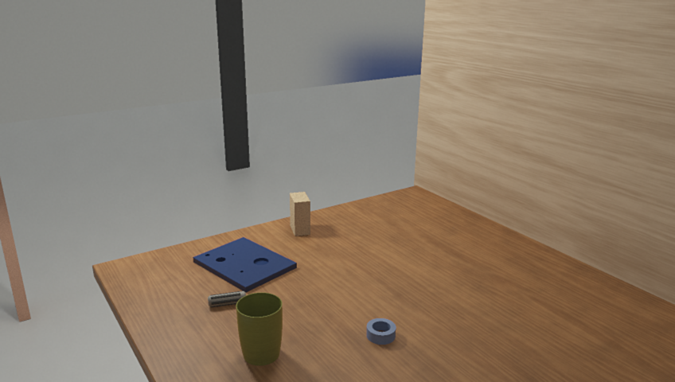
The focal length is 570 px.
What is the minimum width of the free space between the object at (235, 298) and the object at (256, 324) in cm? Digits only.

12.1

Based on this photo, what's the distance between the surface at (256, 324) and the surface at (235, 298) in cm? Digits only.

20.2

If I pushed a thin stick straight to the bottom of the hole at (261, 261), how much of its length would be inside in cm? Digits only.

0.7

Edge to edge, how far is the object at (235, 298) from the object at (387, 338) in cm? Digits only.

21.3

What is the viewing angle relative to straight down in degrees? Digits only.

68

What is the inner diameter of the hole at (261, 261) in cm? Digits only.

3.2

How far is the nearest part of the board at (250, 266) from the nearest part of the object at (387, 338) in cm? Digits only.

25.3

